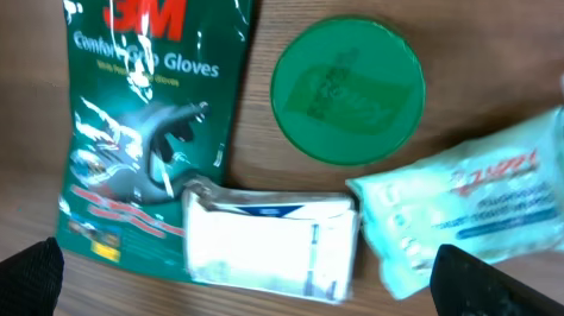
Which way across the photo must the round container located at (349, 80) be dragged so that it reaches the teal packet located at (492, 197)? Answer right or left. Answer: Right.
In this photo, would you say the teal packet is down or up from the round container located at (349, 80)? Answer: Down.
